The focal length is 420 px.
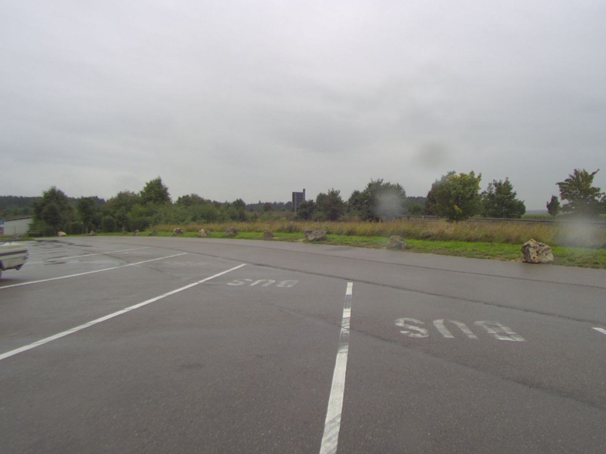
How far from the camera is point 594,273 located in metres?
10.5

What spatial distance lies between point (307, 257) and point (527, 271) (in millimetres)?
7065

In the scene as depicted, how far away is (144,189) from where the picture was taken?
8020 centimetres

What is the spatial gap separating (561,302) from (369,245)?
11.4 metres

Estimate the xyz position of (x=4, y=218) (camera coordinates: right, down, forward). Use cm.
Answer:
(-5107, -147, 7209)

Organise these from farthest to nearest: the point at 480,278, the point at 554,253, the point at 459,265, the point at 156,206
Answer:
the point at 156,206 > the point at 554,253 > the point at 459,265 > the point at 480,278

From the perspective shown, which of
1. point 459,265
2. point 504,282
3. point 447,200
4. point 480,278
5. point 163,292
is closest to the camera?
point 163,292

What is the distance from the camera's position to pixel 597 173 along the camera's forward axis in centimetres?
5224

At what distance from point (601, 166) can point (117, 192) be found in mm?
75395

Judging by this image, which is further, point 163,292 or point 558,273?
point 558,273

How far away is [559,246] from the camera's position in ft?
47.2

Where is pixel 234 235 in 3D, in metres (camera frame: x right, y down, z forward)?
(-4.80, 0.57, 29.59)

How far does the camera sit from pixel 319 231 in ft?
72.6

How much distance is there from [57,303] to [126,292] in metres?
1.31

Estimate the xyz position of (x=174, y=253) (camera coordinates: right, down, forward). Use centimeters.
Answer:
(-517, 105, 1696)

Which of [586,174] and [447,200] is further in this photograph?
[586,174]

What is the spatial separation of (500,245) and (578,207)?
151ft

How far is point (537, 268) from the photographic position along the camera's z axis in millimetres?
11510

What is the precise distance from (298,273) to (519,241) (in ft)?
32.5

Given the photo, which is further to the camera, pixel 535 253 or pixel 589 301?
pixel 535 253

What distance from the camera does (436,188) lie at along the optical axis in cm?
4739

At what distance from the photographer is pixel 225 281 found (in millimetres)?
9688

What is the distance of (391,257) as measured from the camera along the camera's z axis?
568 inches
